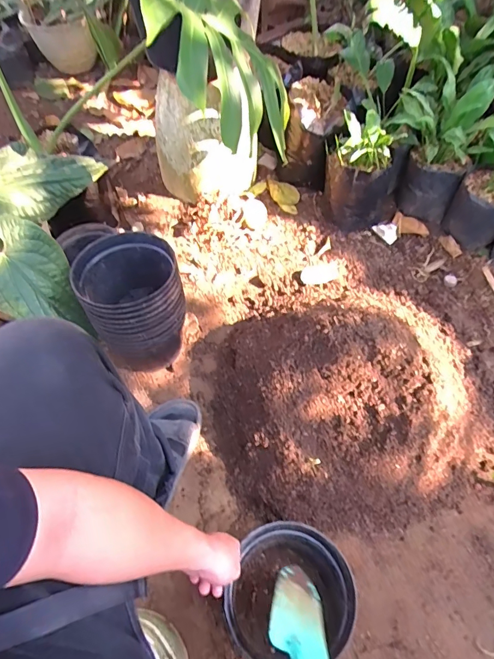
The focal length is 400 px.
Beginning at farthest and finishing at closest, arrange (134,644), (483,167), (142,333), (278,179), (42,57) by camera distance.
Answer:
(42,57) → (278,179) → (483,167) → (142,333) → (134,644)

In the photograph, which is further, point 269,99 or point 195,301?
point 195,301

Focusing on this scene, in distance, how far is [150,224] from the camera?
1059mm

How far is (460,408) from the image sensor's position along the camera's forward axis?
2.372 feet

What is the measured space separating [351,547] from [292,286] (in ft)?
1.78

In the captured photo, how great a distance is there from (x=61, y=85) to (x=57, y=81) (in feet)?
0.06

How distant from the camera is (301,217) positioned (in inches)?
42.10

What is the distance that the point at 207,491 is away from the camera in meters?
0.72

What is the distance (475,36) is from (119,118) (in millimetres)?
997

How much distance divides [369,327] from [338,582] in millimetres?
382

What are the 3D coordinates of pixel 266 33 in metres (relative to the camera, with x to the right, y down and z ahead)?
(0.068, -1.050, 1.441)

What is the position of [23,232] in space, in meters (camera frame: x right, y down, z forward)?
(-0.373, -0.161, 0.679)

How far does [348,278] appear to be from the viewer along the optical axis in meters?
0.97

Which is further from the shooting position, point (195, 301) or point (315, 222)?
point (315, 222)

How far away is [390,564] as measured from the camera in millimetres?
668

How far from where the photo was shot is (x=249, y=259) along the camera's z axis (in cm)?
101.6

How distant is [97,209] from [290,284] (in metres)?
0.49

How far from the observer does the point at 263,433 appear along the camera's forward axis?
0.69 meters

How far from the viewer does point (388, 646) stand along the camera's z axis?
60.6 centimetres

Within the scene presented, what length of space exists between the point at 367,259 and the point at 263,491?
0.61 meters

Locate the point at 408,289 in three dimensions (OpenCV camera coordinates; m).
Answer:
(0.382, -0.094, 0.955)

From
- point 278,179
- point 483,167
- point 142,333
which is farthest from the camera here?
point 278,179

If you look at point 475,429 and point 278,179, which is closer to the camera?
point 475,429
